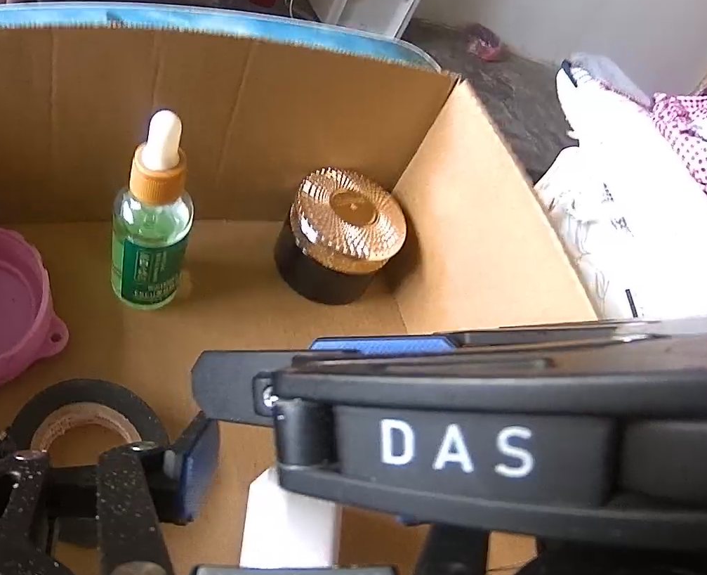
the spot at pixel (410,190) compared to the spot at pixel (156,72), nearer: spot at pixel (156,72)
real distance the spot at pixel (552,235) to the spot at pixel (147,278) (m): 0.166
the spot at pixel (552,235) camera depth (m): 0.194
the spot at pixel (204,204) distance from lens (m): 0.263
the spot at pixel (64,383) distance from lens (m): 0.182
distance between the spot at pixel (156,72) and the spot at pixel (410,190) (m): 0.146
